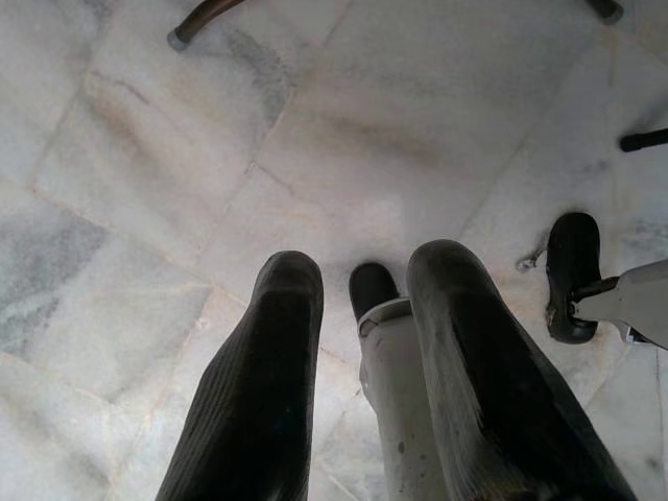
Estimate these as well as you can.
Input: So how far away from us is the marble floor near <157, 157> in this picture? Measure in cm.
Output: 63.3cm
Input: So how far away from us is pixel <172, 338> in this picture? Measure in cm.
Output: 65.4cm
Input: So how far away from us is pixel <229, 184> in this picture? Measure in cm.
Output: 63.4cm
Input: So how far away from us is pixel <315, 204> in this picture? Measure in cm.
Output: 63.4cm
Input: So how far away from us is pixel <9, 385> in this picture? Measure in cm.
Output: 66.4cm
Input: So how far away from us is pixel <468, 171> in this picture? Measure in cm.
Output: 62.7cm
